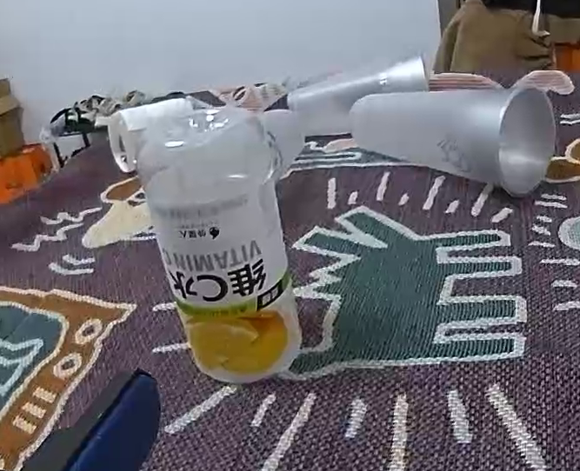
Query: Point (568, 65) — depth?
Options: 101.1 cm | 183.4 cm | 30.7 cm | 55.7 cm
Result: 101.1 cm
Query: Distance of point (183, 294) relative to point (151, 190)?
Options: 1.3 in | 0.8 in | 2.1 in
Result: 2.1 in
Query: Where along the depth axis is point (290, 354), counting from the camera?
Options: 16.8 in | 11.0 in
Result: 11.0 in
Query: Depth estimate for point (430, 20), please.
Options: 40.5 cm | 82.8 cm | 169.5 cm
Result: 169.5 cm
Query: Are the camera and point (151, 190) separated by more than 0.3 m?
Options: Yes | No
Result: No
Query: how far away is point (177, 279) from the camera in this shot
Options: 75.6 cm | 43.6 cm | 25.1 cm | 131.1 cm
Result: 25.1 cm
